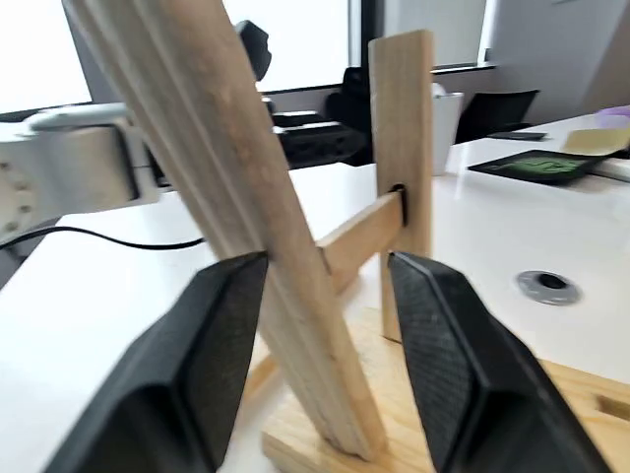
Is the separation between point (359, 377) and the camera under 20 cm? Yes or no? Yes
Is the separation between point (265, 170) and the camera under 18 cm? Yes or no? Yes
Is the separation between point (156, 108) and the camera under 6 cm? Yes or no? No
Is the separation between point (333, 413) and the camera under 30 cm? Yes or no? Yes
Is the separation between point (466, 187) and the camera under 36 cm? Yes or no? No
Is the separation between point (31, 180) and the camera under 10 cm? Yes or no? No
